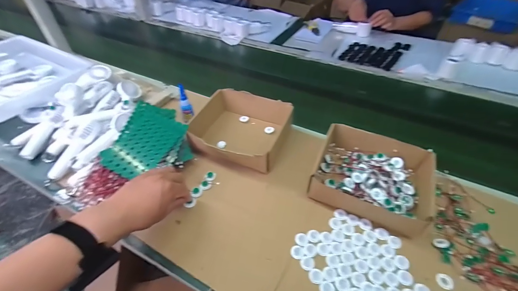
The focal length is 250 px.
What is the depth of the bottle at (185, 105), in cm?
64.2
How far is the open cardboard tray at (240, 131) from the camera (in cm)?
61.2
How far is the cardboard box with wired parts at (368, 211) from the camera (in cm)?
51.4
